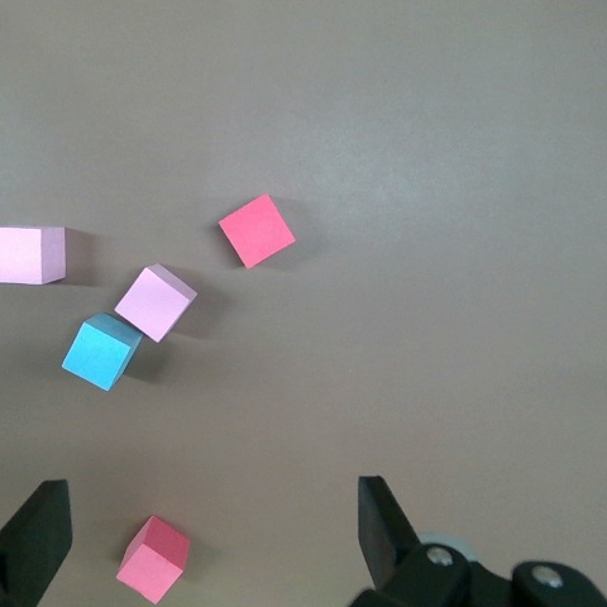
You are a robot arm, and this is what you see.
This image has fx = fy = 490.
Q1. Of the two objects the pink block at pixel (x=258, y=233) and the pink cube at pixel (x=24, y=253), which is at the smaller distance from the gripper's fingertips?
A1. the pink block

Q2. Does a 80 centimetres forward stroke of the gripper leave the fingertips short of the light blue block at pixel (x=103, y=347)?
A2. no

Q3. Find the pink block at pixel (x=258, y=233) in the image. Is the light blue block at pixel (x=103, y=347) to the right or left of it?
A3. left

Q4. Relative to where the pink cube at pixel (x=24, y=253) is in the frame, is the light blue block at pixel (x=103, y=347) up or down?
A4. down

